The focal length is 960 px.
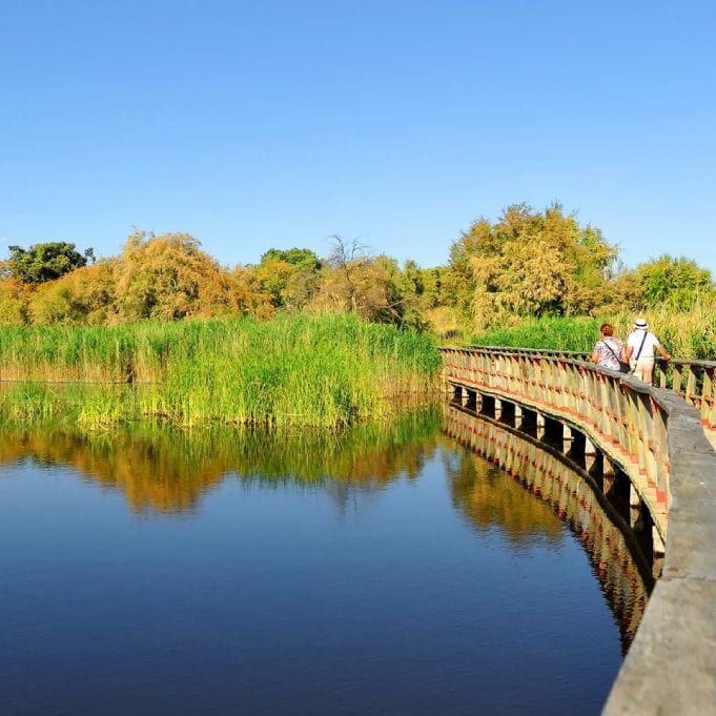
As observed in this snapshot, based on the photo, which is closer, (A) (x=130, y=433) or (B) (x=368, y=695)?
(B) (x=368, y=695)

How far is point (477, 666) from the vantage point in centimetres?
743

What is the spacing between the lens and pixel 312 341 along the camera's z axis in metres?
24.8

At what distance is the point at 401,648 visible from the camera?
7877mm

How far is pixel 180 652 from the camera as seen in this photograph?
311 inches

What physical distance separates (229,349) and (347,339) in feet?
11.3

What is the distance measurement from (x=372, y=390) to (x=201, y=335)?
5.19m

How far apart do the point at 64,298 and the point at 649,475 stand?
4544 centimetres

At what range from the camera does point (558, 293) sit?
41399 mm

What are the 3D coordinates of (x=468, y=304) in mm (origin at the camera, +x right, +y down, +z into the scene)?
(5527, -2682, 47935)

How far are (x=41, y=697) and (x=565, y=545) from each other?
6.51 meters

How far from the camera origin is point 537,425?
21.8m

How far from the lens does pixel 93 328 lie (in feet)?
110

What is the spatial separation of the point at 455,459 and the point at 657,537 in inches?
358

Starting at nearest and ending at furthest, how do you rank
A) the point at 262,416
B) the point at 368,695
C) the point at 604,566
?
the point at 368,695, the point at 604,566, the point at 262,416

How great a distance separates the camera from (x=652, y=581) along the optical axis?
933 cm

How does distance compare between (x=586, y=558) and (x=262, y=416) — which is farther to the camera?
(x=262, y=416)

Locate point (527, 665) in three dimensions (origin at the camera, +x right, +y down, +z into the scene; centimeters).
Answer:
(132, 239, 743)

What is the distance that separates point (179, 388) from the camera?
76.0 feet

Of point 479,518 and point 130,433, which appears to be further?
point 130,433

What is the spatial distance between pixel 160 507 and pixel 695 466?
10.8 meters

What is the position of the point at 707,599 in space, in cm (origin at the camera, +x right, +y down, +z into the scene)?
(85, 59, 231)

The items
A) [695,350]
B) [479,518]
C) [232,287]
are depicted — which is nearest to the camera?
[479,518]
